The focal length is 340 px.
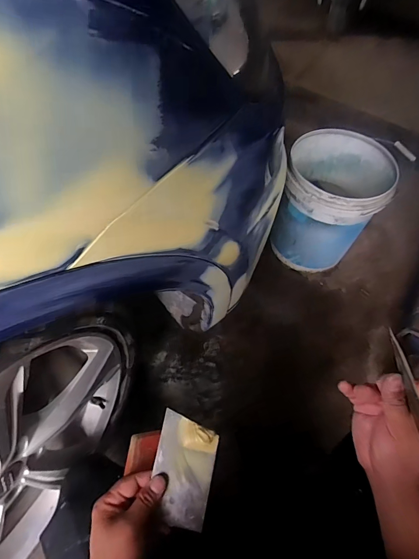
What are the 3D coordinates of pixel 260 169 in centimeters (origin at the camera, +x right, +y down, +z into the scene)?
(5.9, -12.8, 39.3)

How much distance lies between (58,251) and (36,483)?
55.2 centimetres

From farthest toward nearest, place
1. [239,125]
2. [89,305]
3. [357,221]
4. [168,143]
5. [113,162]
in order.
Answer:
[357,221] → [89,305] → [239,125] → [168,143] → [113,162]

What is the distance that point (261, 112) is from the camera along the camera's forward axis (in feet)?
1.143

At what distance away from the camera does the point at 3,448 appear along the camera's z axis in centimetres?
42.2

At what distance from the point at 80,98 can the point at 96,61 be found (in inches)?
0.92

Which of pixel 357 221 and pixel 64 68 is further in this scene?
pixel 357 221

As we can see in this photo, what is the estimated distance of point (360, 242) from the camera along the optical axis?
49.21 inches

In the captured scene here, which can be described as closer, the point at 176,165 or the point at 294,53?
the point at 176,165

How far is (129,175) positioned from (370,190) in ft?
3.253

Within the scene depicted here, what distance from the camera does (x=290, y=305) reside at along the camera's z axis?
105.8 cm

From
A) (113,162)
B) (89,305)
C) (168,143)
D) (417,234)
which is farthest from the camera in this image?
(417,234)

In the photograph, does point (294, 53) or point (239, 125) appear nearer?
point (239, 125)

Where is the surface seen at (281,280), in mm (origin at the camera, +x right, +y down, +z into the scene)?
(228, 3, 1069)

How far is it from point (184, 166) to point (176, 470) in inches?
14.35

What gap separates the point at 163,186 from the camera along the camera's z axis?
0.832 ft

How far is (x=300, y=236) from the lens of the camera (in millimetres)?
1010

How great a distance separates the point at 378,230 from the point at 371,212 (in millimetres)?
418

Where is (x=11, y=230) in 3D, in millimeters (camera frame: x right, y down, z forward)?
(-101, -25, 172)

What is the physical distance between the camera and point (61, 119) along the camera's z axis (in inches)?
7.04

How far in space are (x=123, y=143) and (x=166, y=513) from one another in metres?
0.422

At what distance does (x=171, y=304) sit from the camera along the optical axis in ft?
2.449

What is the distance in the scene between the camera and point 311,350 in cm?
102.3
